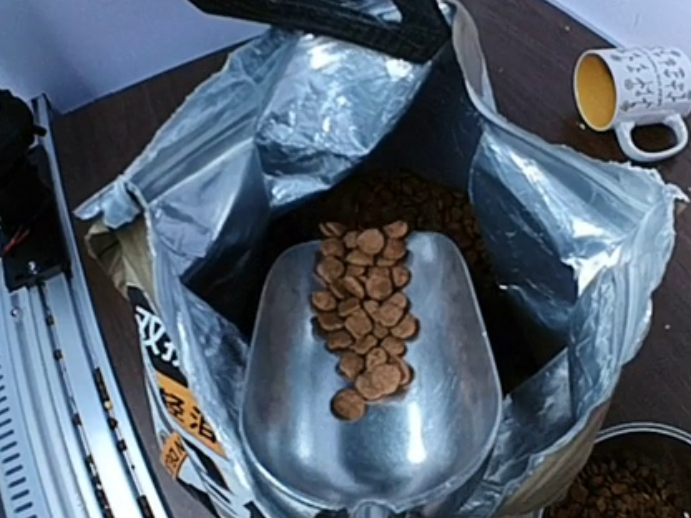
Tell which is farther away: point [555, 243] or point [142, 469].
Probably point [142, 469].

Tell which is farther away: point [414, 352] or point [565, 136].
Probably point [565, 136].

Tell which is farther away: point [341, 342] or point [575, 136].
Probably point [575, 136].

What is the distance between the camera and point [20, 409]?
Looks like 16.0 inches.

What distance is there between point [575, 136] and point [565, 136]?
My estimate is 0.5 inches.

